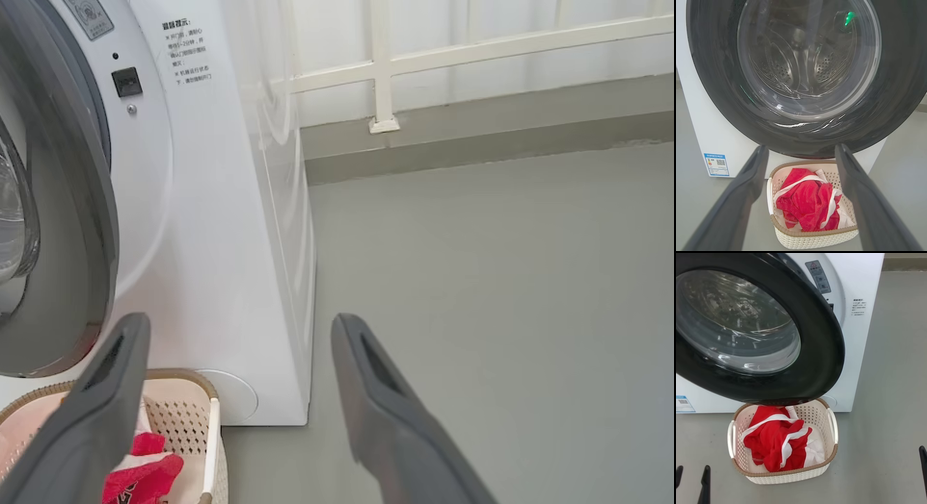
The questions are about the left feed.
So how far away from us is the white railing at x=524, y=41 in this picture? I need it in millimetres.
1297 millimetres.
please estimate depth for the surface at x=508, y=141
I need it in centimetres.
124.9 centimetres.
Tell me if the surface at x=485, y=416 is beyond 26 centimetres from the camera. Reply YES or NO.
YES.
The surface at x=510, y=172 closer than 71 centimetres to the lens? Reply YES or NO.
NO.
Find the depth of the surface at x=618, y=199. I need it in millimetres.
1058 millimetres.
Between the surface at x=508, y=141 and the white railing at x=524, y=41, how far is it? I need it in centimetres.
25.7 centimetres.
